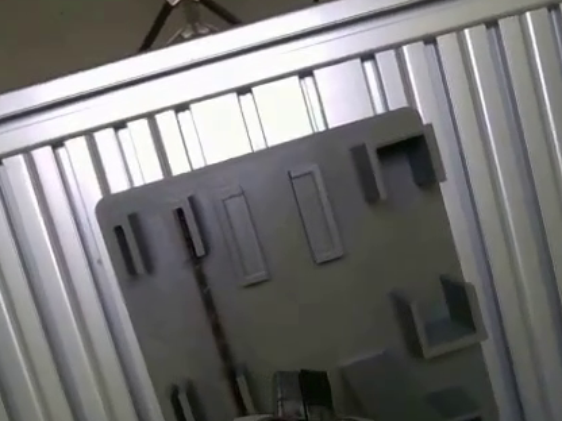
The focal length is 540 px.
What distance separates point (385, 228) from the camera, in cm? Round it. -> 33 cm.
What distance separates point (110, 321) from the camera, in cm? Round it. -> 33 cm.
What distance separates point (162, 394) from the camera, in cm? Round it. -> 32 cm.
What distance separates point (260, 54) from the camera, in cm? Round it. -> 33 cm.
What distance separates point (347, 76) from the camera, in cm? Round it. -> 33 cm.
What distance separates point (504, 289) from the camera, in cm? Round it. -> 35 cm.
